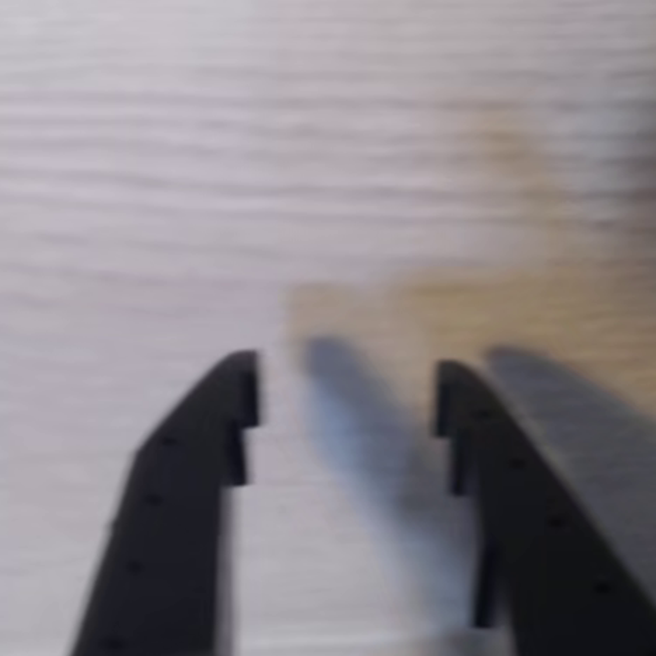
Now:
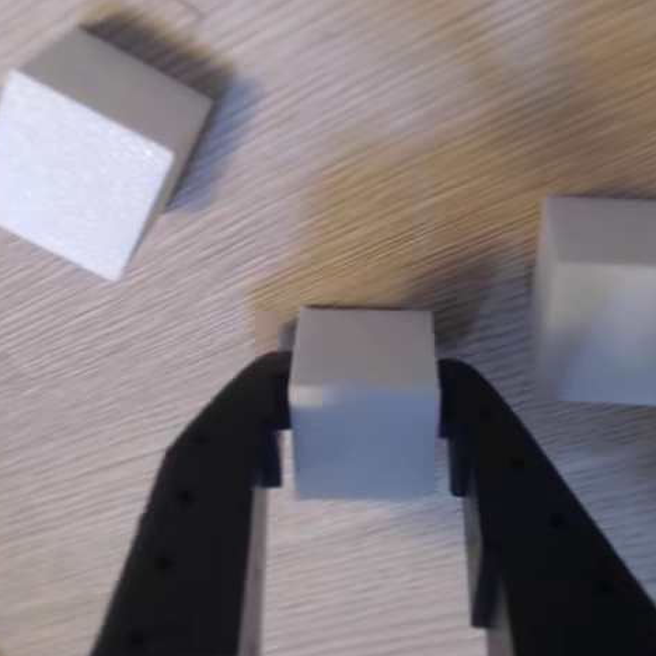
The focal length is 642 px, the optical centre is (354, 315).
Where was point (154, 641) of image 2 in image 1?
on the gripper
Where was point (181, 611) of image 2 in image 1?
on the gripper
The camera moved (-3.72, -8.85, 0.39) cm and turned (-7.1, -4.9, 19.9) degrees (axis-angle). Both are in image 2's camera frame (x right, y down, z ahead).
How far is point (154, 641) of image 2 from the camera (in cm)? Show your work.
Same point in image 1: it moves with the camera, so can't triangulate
Depth: about 6.3 cm
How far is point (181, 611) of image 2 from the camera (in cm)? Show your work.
Same point in image 1: it moves with the camera, so can't triangulate
Depth: about 6.8 cm
